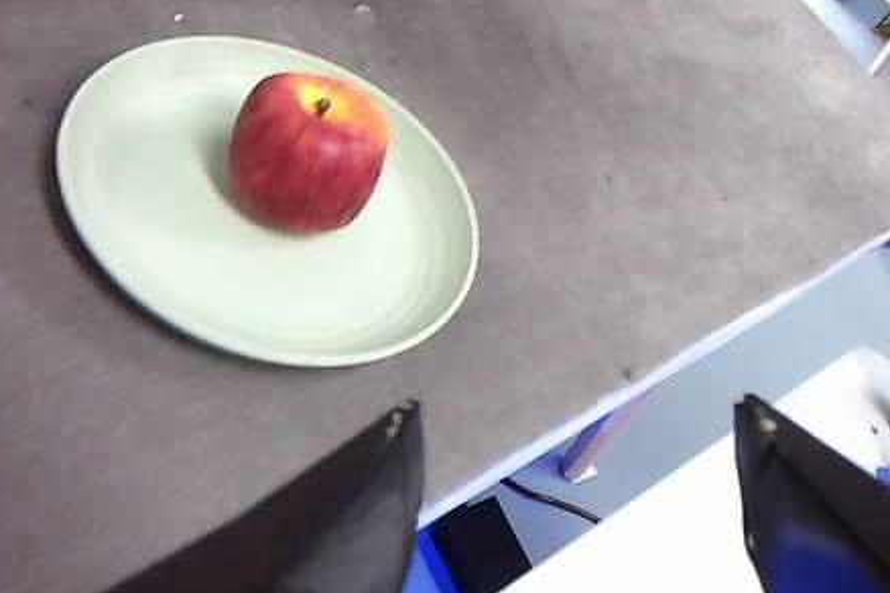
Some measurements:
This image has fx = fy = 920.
quick one: in the image, would the apple go down or up to get to the green plate at (354, 293)?
a) down
b) up
-> a
Along the horizontal axis, is the gripper to the left of the apple?
a) No
b) Yes
-> a
Can you say whether the gripper must move left to come in line with the green plate at (354, 293), which is not moving?
a) Yes
b) No
-> a
If the gripper moves 0.1m straight forward, do its fingertips undershoot the position level with the green plate at (354, 293)?
a) Yes
b) No
-> a
